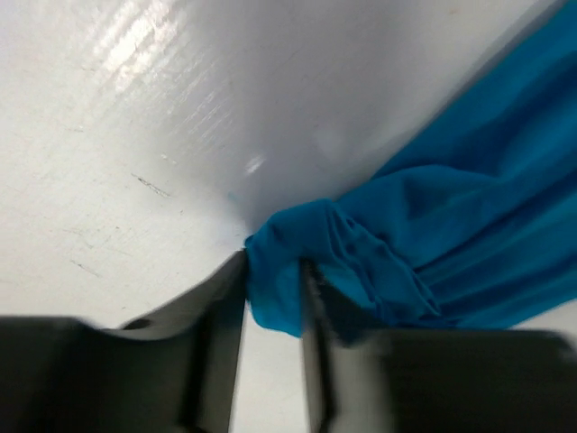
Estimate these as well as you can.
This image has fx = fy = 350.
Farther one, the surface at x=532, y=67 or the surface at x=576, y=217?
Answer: the surface at x=576, y=217
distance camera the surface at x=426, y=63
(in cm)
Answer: 12.2 centimeters
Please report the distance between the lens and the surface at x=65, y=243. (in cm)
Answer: 16.4 centimeters
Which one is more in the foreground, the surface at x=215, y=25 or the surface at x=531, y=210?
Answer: the surface at x=215, y=25
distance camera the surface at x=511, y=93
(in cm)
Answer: 12.3 centimeters
